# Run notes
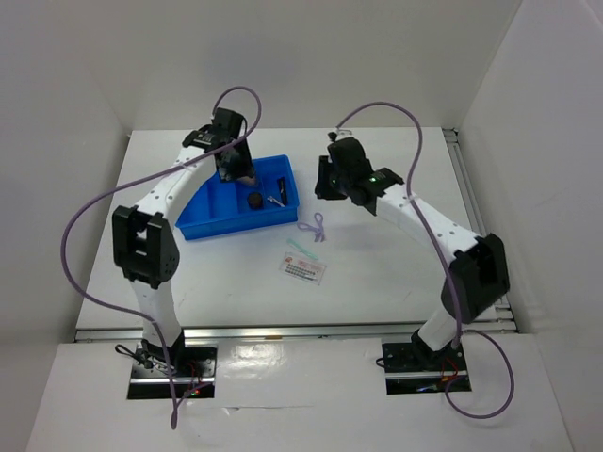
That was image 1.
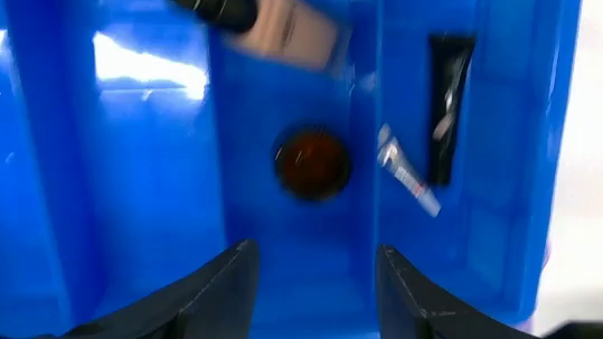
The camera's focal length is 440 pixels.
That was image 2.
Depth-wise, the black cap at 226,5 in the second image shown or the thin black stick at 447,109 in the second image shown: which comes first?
the black cap

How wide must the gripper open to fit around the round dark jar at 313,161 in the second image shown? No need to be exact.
4 cm

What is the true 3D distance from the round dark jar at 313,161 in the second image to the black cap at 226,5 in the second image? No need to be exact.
10 cm

